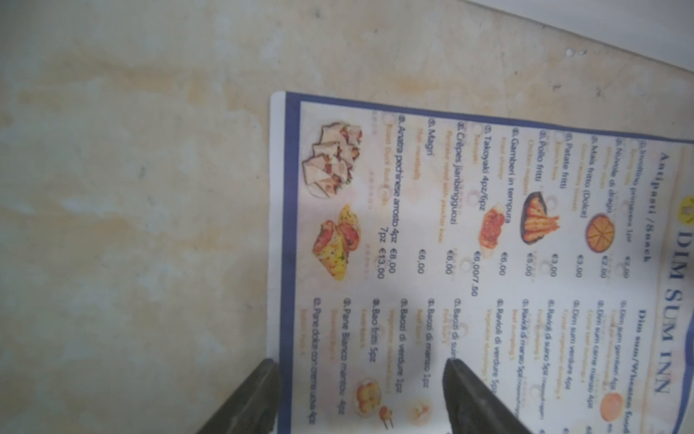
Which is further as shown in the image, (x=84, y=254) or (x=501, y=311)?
(x=501, y=311)

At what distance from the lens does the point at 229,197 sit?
0.086m

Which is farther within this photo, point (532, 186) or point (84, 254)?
point (532, 186)

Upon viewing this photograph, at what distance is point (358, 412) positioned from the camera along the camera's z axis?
0.098 m

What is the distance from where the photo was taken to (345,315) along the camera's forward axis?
9.5 centimetres

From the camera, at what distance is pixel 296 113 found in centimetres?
8.8

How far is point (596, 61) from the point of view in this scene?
0.104 m

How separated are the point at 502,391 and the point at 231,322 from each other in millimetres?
118

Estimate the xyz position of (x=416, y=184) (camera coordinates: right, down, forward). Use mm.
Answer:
(24, -17, 96)

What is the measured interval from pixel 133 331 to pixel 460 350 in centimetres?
12.5

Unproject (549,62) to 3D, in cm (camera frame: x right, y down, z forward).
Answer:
(8.1, -6.5, 10.1)

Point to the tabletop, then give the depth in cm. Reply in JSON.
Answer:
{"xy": [131, 187], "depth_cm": 8.2}

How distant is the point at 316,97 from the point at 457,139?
0.057m

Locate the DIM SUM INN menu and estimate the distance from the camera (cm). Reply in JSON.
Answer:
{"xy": [450, 225], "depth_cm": 9.9}

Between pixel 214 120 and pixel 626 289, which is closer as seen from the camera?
pixel 214 120

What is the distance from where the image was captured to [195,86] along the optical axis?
0.271ft

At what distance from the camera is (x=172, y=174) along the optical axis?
8.3 centimetres

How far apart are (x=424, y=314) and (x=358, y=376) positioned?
35mm

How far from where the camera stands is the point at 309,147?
0.089m
